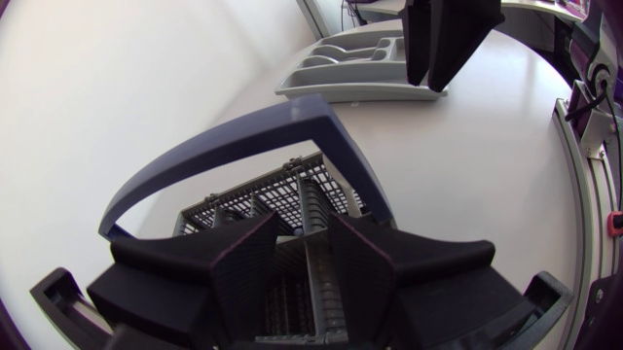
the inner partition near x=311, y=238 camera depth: 15.5 cm.
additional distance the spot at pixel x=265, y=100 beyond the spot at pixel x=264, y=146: 53.6 cm.
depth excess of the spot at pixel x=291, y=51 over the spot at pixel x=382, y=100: 61.0 cm.
